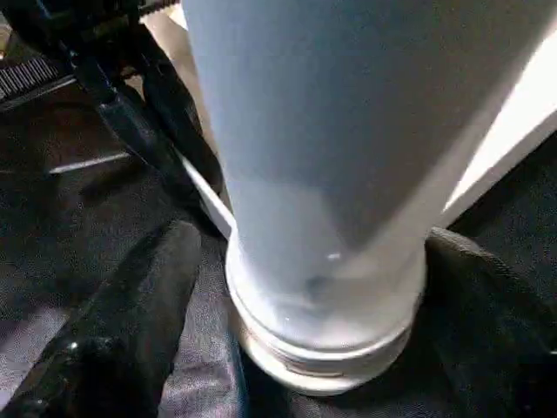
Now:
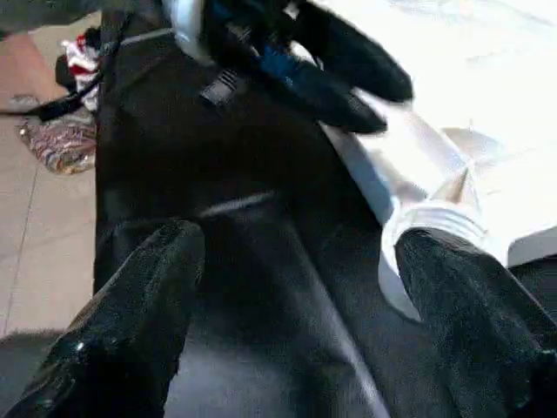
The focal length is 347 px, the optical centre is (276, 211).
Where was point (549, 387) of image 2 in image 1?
on the gripper
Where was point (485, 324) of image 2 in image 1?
on the gripper
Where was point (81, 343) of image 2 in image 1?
on the gripper
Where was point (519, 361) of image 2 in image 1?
on the gripper
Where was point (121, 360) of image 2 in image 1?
on the gripper
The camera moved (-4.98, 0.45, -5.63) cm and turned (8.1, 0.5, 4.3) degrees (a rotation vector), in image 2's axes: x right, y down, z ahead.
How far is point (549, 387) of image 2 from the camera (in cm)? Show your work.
In image 1: it moves with the camera, so can't triangulate
Depth ~ 5.4 cm
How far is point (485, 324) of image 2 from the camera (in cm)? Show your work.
In image 1: it moves with the camera, so can't triangulate
Depth ~ 6.5 cm
